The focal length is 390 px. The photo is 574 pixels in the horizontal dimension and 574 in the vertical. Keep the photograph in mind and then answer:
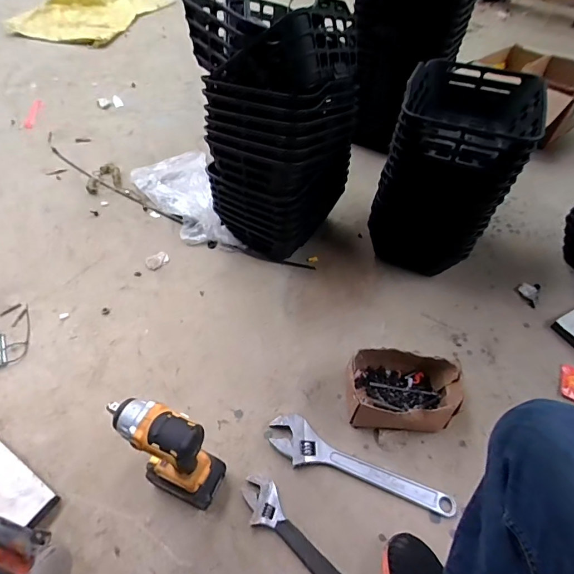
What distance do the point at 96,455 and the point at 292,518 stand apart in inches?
15.13

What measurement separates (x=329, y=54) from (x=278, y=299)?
0.548 metres

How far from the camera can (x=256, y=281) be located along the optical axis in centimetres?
101.2

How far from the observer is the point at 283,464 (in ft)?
2.413

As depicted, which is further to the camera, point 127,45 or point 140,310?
point 127,45

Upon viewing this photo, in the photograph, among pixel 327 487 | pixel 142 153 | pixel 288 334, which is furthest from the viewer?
pixel 142 153

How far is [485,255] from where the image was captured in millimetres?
1127

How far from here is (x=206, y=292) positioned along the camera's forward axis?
98.8cm

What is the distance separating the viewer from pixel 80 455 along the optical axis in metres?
0.738

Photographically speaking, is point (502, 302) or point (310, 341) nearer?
point (310, 341)

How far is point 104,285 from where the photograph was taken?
99.0 centimetres

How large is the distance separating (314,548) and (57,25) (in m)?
2.639

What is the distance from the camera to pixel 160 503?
2.276 feet

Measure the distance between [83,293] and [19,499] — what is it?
0.470 metres

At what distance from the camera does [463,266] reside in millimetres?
1075

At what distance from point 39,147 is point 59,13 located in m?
1.346

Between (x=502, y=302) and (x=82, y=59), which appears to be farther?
(x=82, y=59)

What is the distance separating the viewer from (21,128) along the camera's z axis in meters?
1.445

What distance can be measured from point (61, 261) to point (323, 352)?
0.731m

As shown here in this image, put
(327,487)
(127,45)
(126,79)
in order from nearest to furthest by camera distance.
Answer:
(327,487)
(126,79)
(127,45)

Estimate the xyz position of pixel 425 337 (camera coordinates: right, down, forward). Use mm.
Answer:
(329, 119, 926)

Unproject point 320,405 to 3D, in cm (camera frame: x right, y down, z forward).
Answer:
(7.2, 24.9, 82.1)

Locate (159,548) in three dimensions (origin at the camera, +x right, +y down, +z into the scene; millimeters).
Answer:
(-213, 436, 652)
